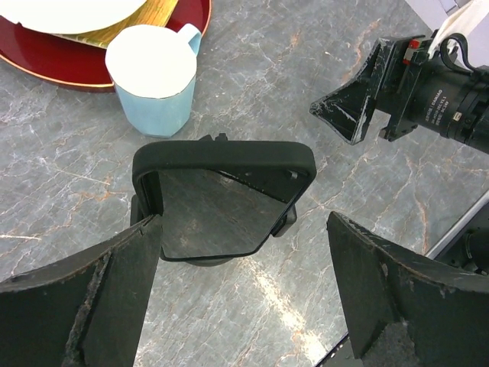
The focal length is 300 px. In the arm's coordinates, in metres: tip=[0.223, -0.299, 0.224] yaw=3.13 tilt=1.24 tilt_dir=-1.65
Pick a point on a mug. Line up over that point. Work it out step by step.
Mug: pixel (150, 59)
Spot straight below the gripper: (230, 240)
Gap right in the picture ≈ -0.074 m
Gap up in the picture ≈ 0.175 m
Picture right, in the arm's axes = (cos(yaw), sin(yaw)) = (cos(3.13), sin(3.13)) = (-1.000, 0.012)
Picture up, in the arm's axes = (-sin(yaw), cos(yaw)) = (-0.012, -1.000)
Move = gap right × picture right + gap up × picture up = -0.074 × (-1.000, 0.012) + 0.175 × (-0.012, -1.000) = (0.072, -0.176) m
New position = tip + move = (0.223, -0.299) + (0.072, -0.176) = (0.295, -0.475) m
Length of the move = √(0.072² + (-0.176)²) = 0.190 m
Lined up already (within 0.02 m)? 0.190 ≥ 0.02, so no
